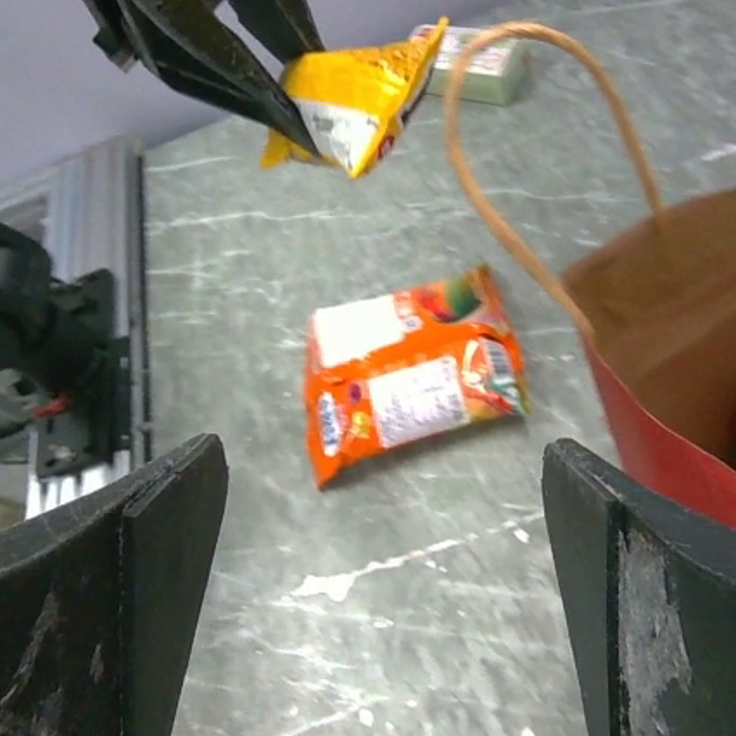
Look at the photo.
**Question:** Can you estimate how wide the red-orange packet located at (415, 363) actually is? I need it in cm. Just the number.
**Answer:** 16

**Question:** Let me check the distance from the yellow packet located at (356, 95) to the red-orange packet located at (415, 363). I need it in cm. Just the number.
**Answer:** 24

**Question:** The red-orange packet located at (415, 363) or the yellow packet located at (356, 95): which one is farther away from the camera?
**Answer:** red-orange packet

